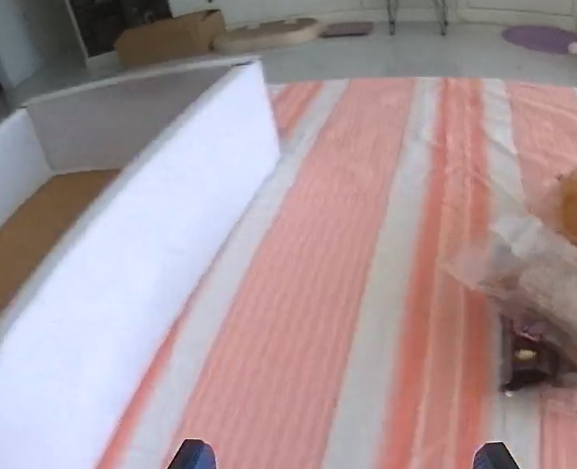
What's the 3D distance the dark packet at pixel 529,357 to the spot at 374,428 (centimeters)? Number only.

8.8

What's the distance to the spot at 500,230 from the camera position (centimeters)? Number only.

26.8

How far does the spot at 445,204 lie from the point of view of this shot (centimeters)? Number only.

35.1

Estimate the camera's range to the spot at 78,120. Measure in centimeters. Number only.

47.0

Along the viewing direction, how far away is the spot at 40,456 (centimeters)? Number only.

19.4

